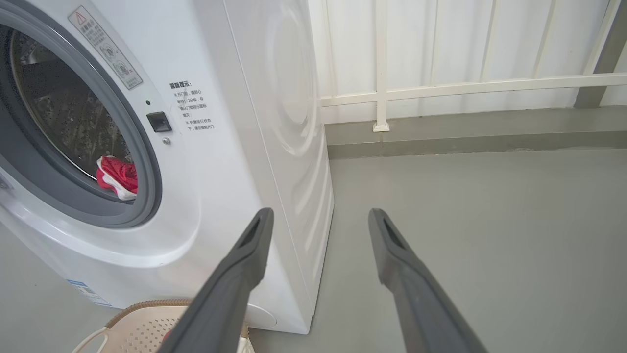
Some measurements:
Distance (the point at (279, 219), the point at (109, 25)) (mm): 279
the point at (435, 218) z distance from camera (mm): 698
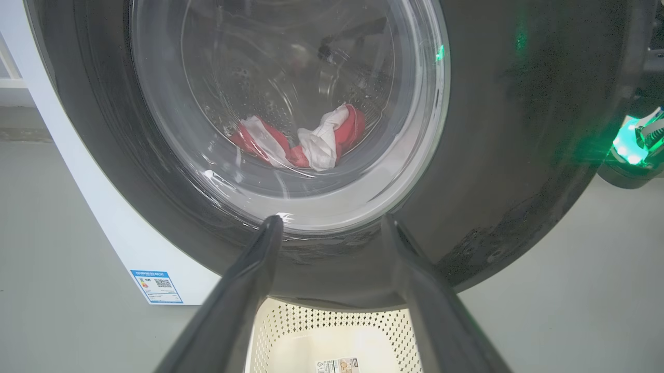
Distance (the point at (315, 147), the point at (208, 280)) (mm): 335
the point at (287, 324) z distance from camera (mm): 483
